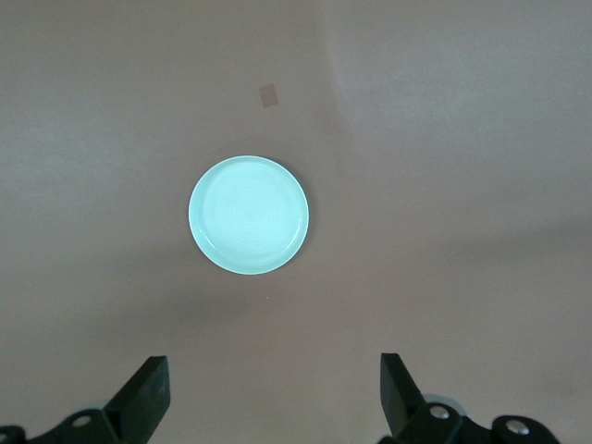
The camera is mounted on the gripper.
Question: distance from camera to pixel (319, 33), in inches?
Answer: around 20.5 inches

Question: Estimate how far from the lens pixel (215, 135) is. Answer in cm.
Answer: around 54.6 centimeters

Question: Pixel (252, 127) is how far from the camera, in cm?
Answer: around 54.4 centimeters

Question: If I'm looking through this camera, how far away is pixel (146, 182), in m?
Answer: around 0.559 meters

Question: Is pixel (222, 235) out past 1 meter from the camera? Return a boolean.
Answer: false

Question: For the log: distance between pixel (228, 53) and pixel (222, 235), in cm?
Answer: around 27.4 centimeters

